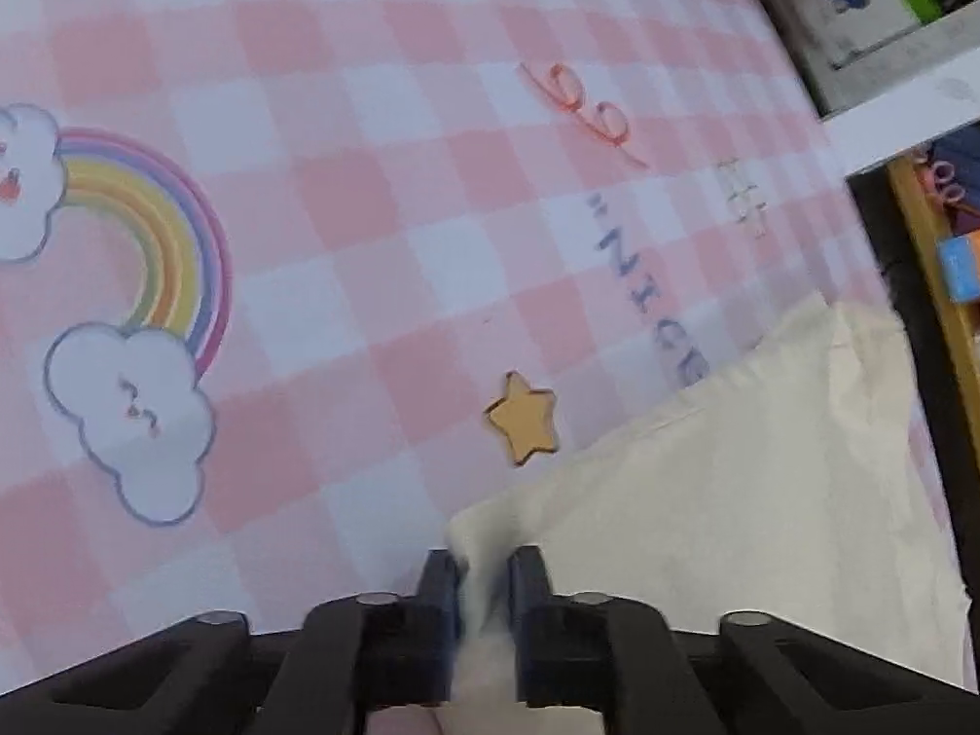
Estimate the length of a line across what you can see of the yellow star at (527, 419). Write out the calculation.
True size ≈ 2.3 cm
Opposite edges: (503, 382), (549, 454)
Apparent size = √((549 − 503)² + (454 − 382)²) = 85 px
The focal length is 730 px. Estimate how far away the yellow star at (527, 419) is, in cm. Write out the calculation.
Depth = focal length × true size ÷ apparent size = 730 × 2.3 ÷ 85 = 19.8 cm
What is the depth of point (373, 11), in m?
0.19
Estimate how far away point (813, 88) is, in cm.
45.6
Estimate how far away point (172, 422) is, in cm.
13.3
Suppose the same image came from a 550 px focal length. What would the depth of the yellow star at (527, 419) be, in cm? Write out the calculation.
Depth = focal length × true size ÷ apparent size = 550 × 2.3 ÷ 85 = 14.9 cm
